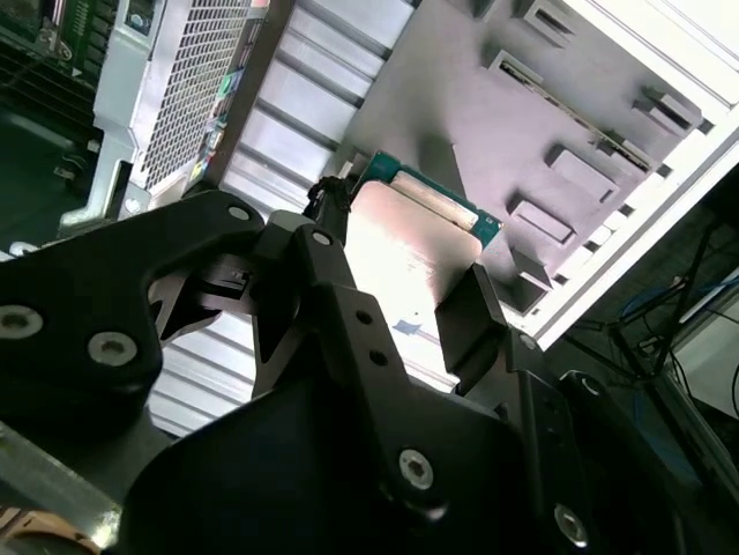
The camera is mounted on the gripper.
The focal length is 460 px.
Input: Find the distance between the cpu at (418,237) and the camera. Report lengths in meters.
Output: About 0.143 meters.
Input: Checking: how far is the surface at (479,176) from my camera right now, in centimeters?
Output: 36.7 centimeters, roughly.
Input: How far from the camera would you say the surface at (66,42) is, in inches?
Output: I'd say 12.8 inches.
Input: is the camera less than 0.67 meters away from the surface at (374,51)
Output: Yep
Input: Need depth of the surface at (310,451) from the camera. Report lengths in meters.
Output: Its depth is about 0.068 meters.
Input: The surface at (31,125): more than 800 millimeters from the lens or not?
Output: Nope
